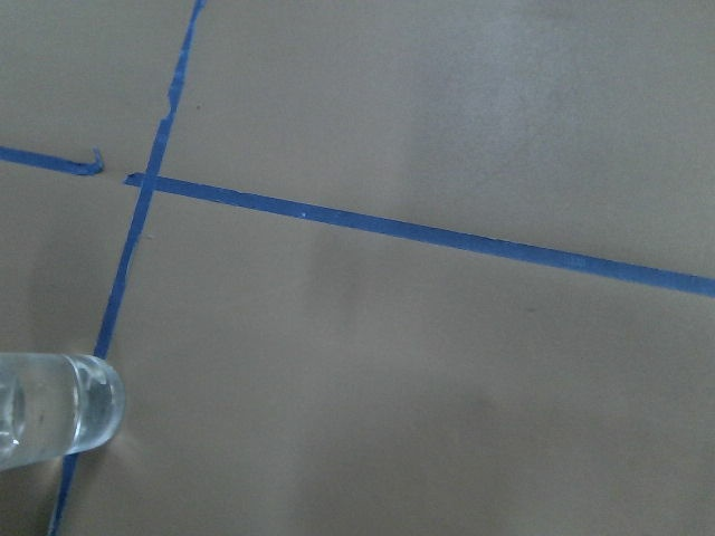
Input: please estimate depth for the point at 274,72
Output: Around 35.3 cm.
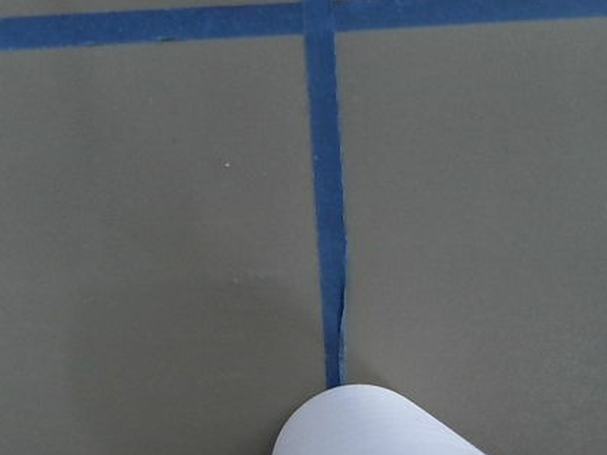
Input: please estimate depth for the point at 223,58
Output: Around 21.4 cm.
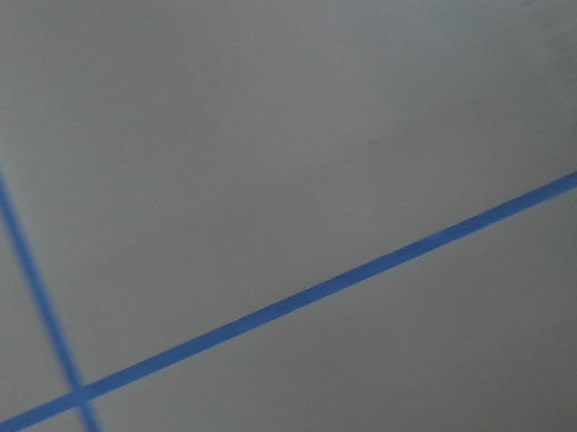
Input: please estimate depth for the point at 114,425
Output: Around 34.8 cm.
